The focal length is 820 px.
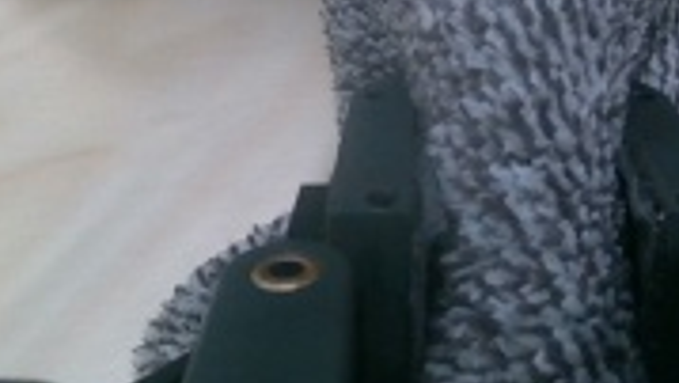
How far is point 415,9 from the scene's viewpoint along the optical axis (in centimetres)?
8.8

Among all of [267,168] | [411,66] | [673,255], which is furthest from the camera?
[267,168]

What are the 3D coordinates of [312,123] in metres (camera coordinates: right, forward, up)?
(-0.005, 0.166, 0.014)

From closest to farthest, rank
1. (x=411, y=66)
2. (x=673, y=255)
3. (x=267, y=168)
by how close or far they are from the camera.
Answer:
(x=673, y=255) < (x=411, y=66) < (x=267, y=168)

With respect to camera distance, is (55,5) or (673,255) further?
(55,5)

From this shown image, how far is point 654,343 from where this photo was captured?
73 mm

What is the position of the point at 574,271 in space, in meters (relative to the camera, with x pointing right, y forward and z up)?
(0.021, 0.074, -0.007)

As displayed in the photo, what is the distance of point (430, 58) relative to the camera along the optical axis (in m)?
0.09

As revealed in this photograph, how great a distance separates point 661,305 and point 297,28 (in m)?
0.12

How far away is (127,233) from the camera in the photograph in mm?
155

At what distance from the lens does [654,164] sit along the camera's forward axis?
7.5 cm

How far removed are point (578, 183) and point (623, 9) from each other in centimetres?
2.0

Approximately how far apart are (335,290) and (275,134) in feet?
0.33

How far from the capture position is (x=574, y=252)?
7.4cm

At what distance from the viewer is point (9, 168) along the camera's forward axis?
159mm

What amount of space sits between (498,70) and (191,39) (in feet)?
0.34

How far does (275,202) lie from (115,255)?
0.097 feet

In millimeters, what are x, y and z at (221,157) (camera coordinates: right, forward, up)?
(-22, 162, 7)

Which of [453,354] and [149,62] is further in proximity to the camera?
[149,62]

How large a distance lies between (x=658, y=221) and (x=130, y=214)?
0.355ft

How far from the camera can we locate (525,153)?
0.254ft

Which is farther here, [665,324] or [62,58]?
[62,58]

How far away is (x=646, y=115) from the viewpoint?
8.3 centimetres
